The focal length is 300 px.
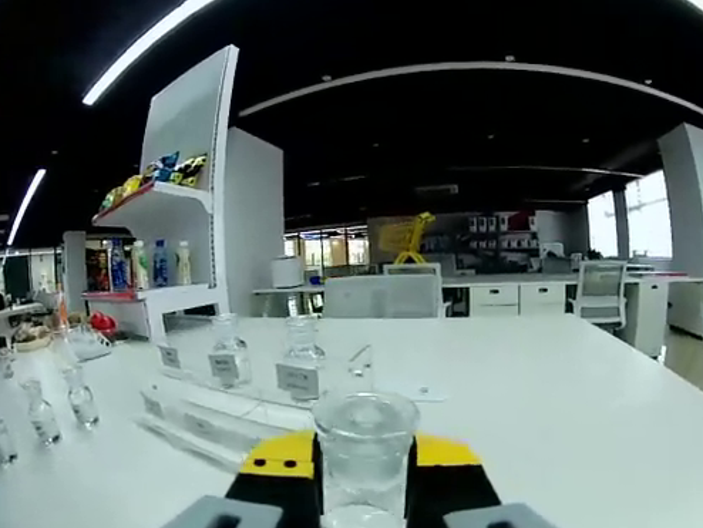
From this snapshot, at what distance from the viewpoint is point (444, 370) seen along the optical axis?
20.65 inches

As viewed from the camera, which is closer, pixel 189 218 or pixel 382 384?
pixel 382 384

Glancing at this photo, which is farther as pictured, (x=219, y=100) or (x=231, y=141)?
(x=231, y=141)

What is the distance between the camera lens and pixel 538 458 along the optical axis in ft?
0.73

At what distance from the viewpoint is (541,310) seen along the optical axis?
1.99 m

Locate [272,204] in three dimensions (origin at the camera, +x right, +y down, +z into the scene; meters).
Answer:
(-0.994, -0.761, 3.653)

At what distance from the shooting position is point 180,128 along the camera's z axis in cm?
123.7

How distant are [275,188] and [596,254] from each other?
5.12m

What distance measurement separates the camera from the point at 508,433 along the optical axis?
28.5cm

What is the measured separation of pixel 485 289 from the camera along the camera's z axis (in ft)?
7.16

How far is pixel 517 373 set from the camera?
1.500 ft

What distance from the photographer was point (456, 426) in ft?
1.07

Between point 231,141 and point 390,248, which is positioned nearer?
point 390,248

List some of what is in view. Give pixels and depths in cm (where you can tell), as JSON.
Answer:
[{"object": "clear tiered rack", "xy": [234, 409]}, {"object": "white table", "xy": [582, 430], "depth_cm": 24.2}, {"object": "clear reagent bottle", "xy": [365, 473]}]

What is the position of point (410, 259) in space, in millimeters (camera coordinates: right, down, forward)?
(549, -43, 2764)

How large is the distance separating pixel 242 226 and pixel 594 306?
136.07 inches

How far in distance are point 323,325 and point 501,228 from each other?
4592 mm

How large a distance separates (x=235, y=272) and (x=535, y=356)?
2.92m
